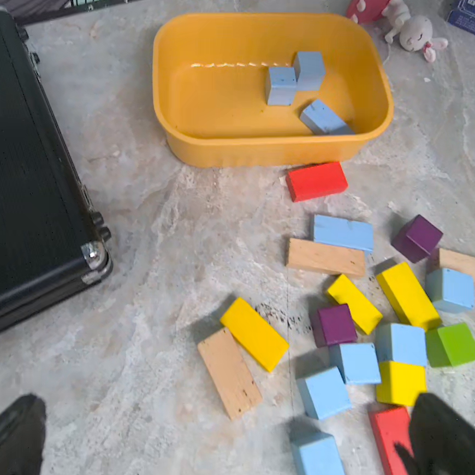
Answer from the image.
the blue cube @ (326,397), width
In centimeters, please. Something like 3.6 cm.
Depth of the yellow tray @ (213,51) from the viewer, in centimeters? Its depth is about 44.5 cm.
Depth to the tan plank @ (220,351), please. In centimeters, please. Looks like 30.3 cm.
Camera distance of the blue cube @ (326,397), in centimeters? Approximately 29.5 cm.
